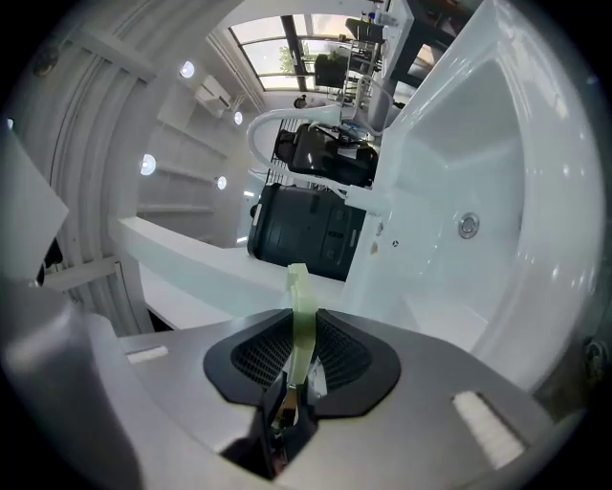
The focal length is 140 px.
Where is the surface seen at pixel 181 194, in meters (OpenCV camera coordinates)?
(-3.842, -1.449, 3.465)

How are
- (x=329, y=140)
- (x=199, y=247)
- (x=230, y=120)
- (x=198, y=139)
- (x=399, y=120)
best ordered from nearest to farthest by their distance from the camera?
(x=399, y=120) < (x=199, y=247) < (x=329, y=140) < (x=198, y=139) < (x=230, y=120)

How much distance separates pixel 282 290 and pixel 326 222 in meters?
0.443

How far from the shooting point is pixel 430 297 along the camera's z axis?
27.2 cm

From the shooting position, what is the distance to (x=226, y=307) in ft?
1.887

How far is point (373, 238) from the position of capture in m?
0.386

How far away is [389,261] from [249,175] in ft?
17.793

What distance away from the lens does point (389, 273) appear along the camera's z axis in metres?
0.337

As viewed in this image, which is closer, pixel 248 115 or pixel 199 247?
pixel 199 247

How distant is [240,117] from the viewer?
415.9 cm

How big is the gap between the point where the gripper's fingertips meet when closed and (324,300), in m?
0.451

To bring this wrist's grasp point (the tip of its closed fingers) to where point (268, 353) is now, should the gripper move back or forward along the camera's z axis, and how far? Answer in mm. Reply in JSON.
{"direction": "back", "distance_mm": 31}

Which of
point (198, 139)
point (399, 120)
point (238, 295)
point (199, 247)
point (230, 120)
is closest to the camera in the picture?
point (399, 120)

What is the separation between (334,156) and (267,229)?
2.604ft

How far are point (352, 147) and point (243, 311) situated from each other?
1321 mm

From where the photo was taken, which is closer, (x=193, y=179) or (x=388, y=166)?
(x=388, y=166)

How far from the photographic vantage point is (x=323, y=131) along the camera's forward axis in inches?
40.41

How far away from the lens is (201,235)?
445.2cm

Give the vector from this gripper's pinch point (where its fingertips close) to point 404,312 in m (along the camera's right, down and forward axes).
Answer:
(0.241, 0.118, 0.188)

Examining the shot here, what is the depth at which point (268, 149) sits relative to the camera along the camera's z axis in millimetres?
4502

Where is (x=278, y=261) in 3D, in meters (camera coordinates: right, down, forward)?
(-0.166, 0.111, 0.819)

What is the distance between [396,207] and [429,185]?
10.6cm

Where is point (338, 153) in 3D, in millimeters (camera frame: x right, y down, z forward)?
(249, -706, 1034)

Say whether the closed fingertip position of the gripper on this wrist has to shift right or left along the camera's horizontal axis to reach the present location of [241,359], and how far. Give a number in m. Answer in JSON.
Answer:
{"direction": "left", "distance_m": 0.025}

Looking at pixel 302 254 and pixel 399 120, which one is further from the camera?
pixel 302 254

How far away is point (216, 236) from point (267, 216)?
5007 millimetres

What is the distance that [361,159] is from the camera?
1006mm
